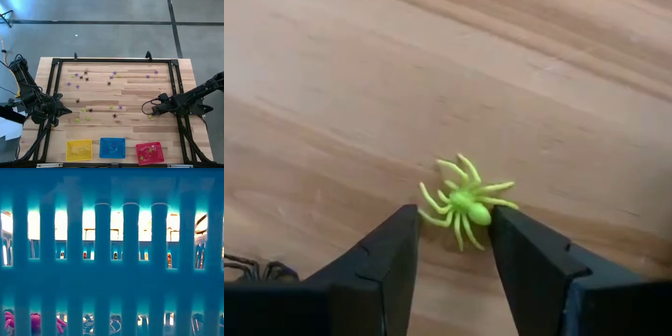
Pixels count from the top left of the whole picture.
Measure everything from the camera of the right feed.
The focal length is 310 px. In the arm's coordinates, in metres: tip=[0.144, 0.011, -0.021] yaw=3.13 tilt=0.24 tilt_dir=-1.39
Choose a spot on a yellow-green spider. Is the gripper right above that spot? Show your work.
Yellow-green spider: at (464, 202)
Where the gripper would land: (458, 215)
Error right in the image ≈ 0.001 m
Error up in the image ≈ 0.006 m
Image right, in the arm's axes = (cos(yaw), sin(yaw)) = (cos(3.13), sin(3.13)) = (-1.000, 0.012)
Image up, in the arm's axes = (-sin(yaw), cos(yaw)) = (-0.012, -1.000)
Move = error right · image right + error up · image up = 0.001 · (-1.000, 0.012) + 0.006 · (-0.012, -1.000) = (-0.001, -0.006) m
New position = tip + move = (0.144, 0.011) + (-0.001, -0.006) = (0.143, 0.005) m
Length of the move = √((-0.001)² + (-0.006)²) = 0.006 m
Lined up (within 0.02 m)? 0.006 < 0.02, so yes
